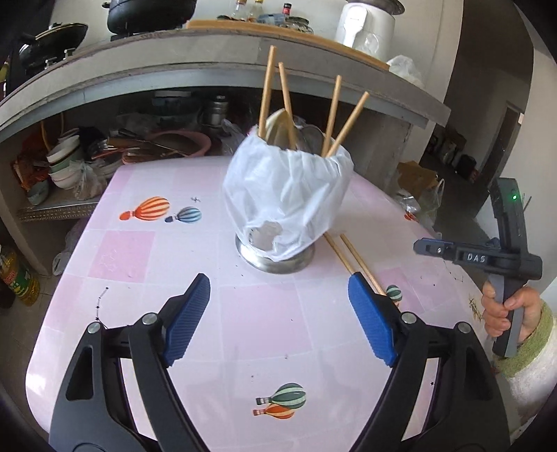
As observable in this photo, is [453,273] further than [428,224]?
No

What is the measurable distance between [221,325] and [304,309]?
0.334 ft

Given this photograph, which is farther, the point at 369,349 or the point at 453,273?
the point at 453,273

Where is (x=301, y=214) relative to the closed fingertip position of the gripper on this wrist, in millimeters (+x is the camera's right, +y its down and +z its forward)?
(20, -41, 66)

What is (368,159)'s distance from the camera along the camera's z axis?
0.593 metres

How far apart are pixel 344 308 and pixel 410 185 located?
1014 mm

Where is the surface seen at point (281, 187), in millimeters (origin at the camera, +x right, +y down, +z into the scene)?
(1, -29, 186)

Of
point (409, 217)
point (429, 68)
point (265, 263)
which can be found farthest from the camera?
point (429, 68)

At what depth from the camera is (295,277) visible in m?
0.283

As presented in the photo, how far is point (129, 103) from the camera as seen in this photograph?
22.89 inches

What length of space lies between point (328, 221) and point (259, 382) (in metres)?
0.179

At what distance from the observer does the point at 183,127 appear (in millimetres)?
711

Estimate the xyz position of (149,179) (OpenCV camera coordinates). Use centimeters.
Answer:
(-26.9, -8.5, 37.6)

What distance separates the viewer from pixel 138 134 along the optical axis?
1.880 feet

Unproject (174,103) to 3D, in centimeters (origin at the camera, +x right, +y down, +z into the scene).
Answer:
(-38.6, -42.9, 62.7)

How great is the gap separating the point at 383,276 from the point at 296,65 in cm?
39.9

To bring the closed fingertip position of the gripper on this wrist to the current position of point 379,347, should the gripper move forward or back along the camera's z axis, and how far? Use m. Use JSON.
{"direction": "back", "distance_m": 0.058}

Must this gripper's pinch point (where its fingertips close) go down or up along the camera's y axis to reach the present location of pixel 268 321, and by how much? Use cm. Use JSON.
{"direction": "down", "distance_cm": 8.2}

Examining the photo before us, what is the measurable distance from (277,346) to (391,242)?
292mm

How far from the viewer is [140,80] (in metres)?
0.280

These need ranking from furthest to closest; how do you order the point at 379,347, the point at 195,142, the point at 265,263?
the point at 195,142, the point at 265,263, the point at 379,347

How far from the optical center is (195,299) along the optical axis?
9.4 centimetres

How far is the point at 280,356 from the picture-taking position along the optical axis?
0.197m

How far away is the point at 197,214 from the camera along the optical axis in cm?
33.9

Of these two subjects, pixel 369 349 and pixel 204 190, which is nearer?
pixel 369 349

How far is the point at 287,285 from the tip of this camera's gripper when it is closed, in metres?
0.150

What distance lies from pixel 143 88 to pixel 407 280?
61.0cm
